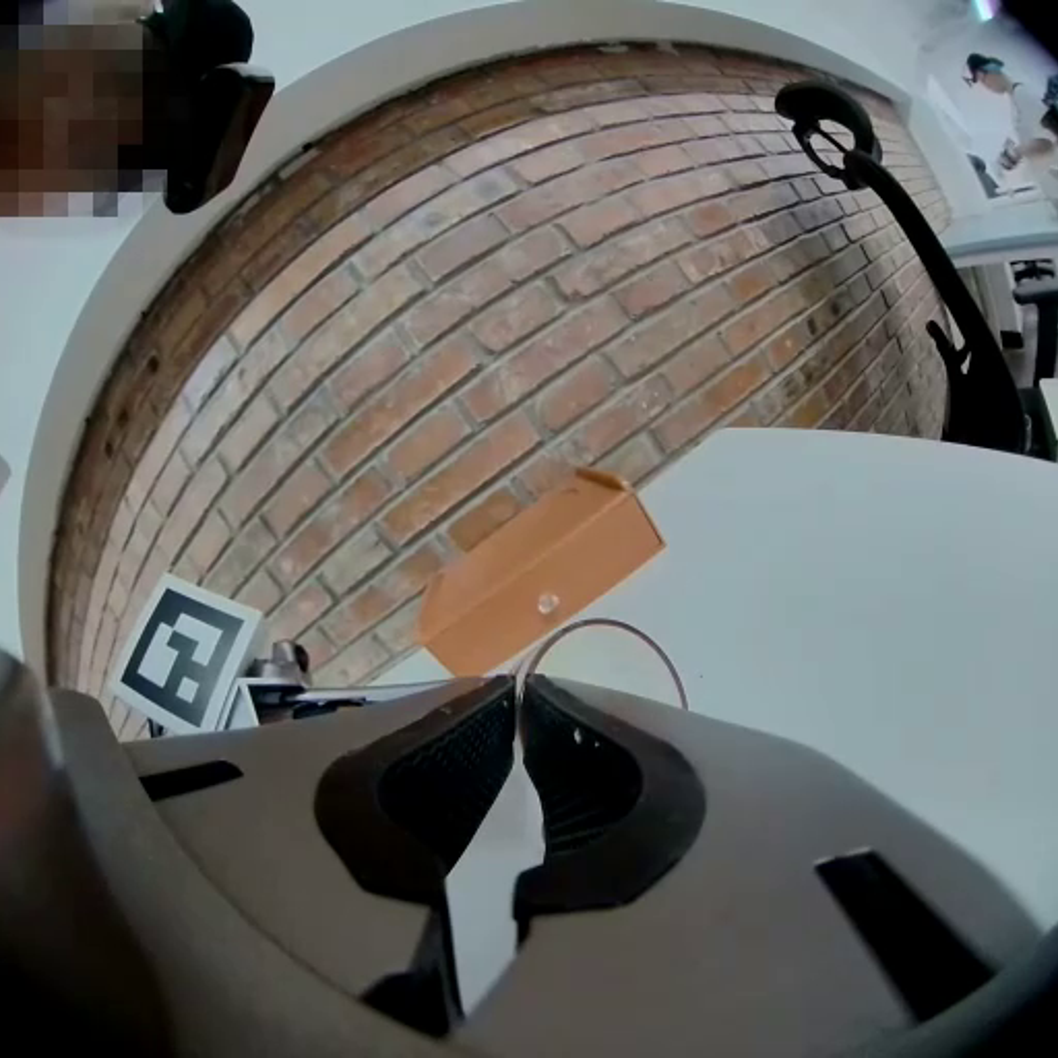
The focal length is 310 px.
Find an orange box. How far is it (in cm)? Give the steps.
Pixel: (519, 585)
Endpoints: (430, 651), (636, 498)
Size in pixels = √((636 - 430)² + (651 - 498)²) = 257 px
Real size ≈ 23.7 cm
Depth = focal length · real size / size in pixels = 310 · 23.7 / 257 = 28.6 cm
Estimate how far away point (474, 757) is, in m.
0.08
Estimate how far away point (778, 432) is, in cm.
29.0
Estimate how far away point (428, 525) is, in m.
0.40
